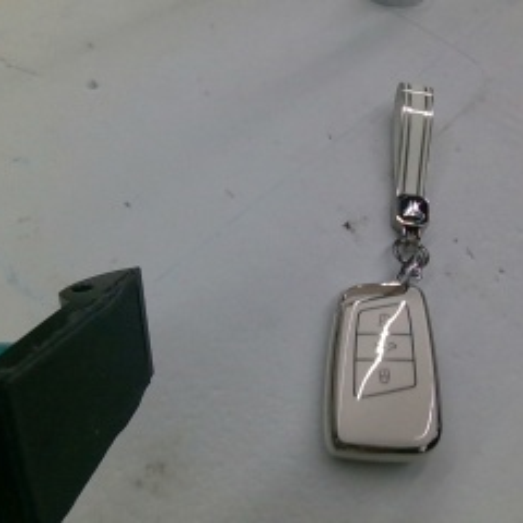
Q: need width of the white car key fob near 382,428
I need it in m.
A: 0.039
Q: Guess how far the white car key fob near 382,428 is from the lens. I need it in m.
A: 0.160
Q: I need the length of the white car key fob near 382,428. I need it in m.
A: 0.065
